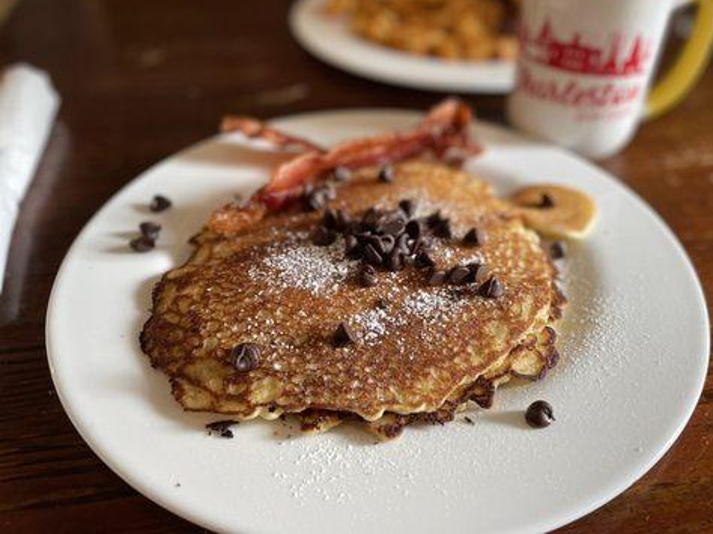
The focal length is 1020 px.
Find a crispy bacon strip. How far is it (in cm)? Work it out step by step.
Location: (355, 155)
Edges: (208, 224), (470, 119)
Apparent size = √((470 - 208)² + (224 - 119)²) = 282 px
Physical size ≈ 15.3 cm
Distance from the camera = focal length · physical size / apparent size = 1020 · 15.3 / 282 = 55.3 cm
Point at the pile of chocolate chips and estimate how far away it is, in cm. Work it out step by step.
Location: (394, 244)
Edges: (306, 206), (503, 286)
Apparent size = √((503 - 306)² + (286 - 206)²) = 213 px
Physical size ≈ 9.8 cm
Distance from the camera = focal length · physical size / apparent size = 1020 · 9.8 / 213 = 46.9 cm
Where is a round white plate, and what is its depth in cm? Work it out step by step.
Location: (385, 59)
Edges: (292, 11), (512, 71)
Apparent size = √((512 - 292)² + (71 - 11)²) = 228 px
Physical size ≈ 14.6 cm
Distance from the camera = focal length · physical size / apparent size = 1020 · 14.6 / 228 = 65.3 cm
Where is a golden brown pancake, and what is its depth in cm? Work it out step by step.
Location: (379, 318)
Edges: (142, 342), (551, 282)
Apparent size = √((551 - 142)² + (342 - 282)²) = 413 px
Physical size ≈ 17.9 cm
Distance from the camera = focal length · physical size / apparent size = 1020 · 17.9 / 413 = 44.2 cm
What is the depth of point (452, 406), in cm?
42.2
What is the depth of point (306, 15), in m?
0.708
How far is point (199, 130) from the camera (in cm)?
61.2
